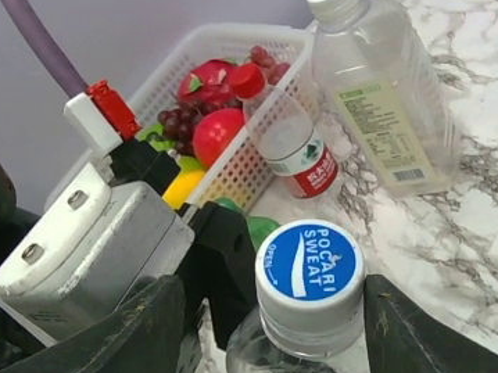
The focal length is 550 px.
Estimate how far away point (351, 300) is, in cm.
14.0
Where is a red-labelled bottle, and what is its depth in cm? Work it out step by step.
Position in the image: (282, 131)
Opposite edges: (255, 144), (307, 114)
Size in pixels = sqrt((307 - 255)**2 + (144 - 114)**2) = 60 px
Real size ~ 5.9 cm
Depth = focal length * real size / size in pixels = 550 * 5.9 / 60 = 54.1 cm
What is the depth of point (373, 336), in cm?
12.9
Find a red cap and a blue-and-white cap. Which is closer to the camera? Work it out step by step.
Red cap: at (249, 78), depth ~ 49.5 cm
Blue-and-white cap: at (310, 262), depth ~ 14.4 cm
Comparison: 14.4 < 49.5
Answer: blue-and-white cap
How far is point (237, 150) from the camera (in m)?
0.586
